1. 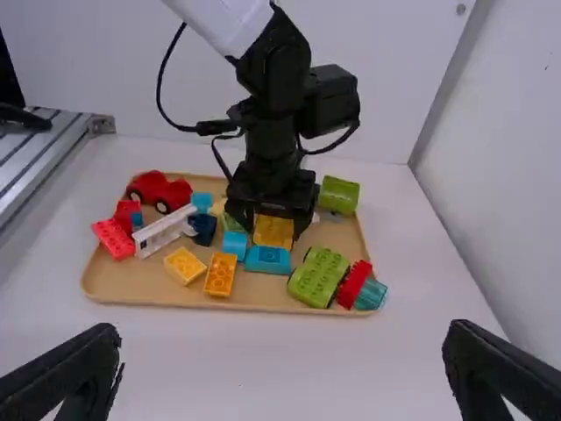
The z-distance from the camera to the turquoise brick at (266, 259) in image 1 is 464 mm.
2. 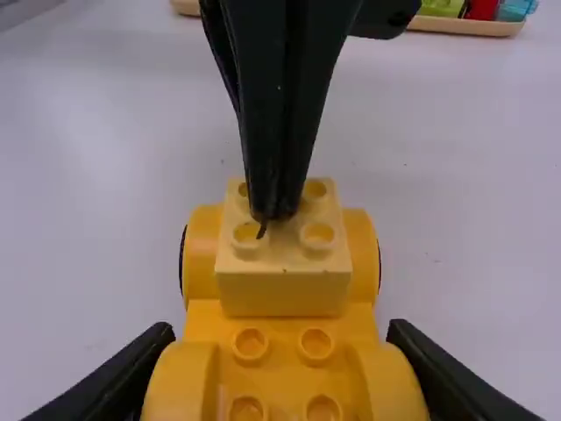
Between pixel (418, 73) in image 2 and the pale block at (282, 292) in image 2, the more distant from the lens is pixel (418, 73) in image 2.
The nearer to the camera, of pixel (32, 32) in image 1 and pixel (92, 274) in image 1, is pixel (92, 274) in image 1.
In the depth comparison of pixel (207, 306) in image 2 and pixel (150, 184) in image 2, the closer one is pixel (207, 306) in image 2.
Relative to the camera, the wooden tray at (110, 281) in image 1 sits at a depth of 425 mm.
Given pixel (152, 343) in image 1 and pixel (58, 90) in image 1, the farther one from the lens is pixel (58, 90) in image 1.
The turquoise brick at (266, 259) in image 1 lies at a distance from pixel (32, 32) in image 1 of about 553 mm.
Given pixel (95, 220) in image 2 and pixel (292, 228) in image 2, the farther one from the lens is pixel (95, 220) in image 2.
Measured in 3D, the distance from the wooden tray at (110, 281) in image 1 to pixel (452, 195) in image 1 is 589 mm.
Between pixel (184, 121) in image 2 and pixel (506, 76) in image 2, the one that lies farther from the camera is pixel (506, 76) in image 2.
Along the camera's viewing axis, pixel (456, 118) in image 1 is 650 mm out.
